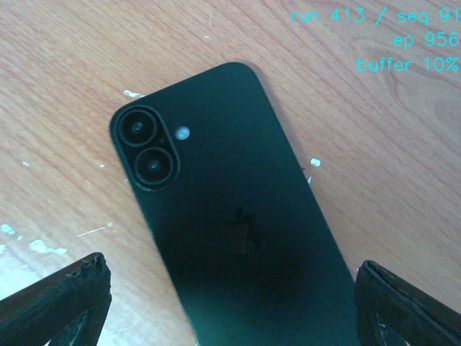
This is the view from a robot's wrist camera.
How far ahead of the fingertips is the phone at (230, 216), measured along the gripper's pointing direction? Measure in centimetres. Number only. 2.9
